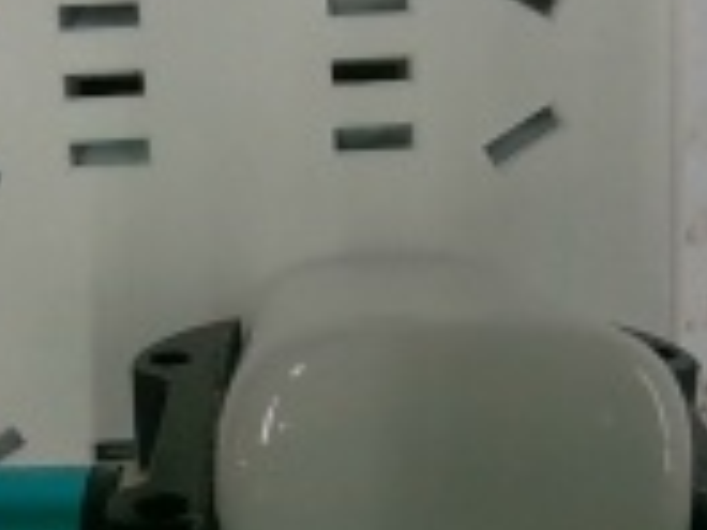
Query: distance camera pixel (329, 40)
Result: ~11.1 centimetres
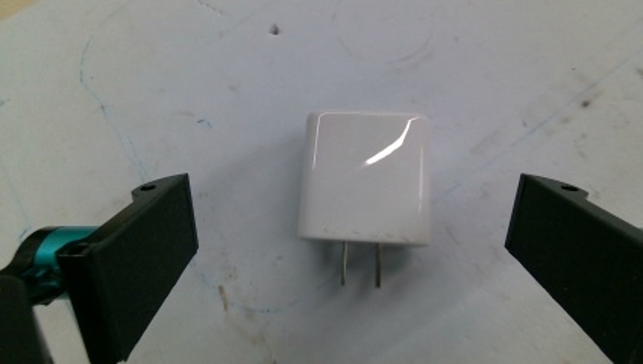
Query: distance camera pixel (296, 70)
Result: ~16.0 centimetres
